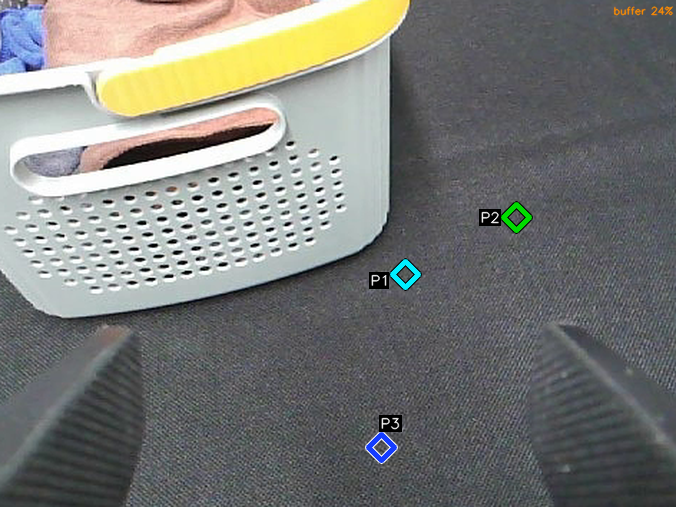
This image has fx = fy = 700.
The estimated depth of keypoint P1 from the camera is forty-three centimetres.
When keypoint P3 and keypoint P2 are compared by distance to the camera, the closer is keypoint P3.
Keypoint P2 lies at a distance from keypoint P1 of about eight centimetres.
